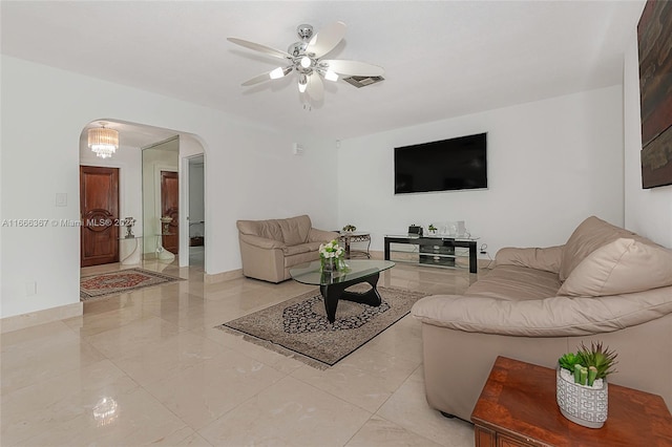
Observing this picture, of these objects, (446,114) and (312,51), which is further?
(446,114)

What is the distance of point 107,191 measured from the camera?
6.01 m

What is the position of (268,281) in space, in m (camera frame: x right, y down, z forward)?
(-1.00, 0.86, 4.33)

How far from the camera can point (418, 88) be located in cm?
380

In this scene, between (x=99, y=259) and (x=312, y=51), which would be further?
(x=99, y=259)

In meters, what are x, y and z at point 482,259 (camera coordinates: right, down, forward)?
(2.54, 0.63, 5.10)

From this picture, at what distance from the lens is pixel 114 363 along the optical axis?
2090 mm

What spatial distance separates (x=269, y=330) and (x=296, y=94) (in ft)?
9.84

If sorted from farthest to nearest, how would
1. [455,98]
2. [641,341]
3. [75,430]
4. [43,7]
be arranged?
[455,98], [43,7], [75,430], [641,341]

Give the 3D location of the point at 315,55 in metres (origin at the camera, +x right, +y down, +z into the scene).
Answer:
(-0.16, -1.32, 2.31)

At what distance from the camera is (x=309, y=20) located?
234 cm

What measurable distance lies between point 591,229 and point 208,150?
456cm

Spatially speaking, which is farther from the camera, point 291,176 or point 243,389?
point 291,176

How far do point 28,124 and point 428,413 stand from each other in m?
4.20

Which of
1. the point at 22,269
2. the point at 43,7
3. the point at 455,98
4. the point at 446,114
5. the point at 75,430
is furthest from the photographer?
the point at 446,114

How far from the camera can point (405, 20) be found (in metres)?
2.37

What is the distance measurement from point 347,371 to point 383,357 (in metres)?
0.34

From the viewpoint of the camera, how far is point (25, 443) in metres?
1.39

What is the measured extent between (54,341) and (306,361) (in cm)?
219

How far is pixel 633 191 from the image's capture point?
2533mm

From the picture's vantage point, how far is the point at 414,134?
5715 mm

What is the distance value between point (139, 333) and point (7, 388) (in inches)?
33.2

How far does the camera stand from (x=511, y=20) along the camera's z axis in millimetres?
2418
